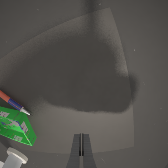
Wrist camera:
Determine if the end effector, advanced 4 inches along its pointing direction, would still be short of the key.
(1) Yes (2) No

2

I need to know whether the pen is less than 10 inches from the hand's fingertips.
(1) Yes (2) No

1

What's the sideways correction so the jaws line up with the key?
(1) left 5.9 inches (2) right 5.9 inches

1

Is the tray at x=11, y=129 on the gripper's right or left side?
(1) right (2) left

2

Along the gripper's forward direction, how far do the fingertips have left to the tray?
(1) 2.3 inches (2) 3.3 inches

1

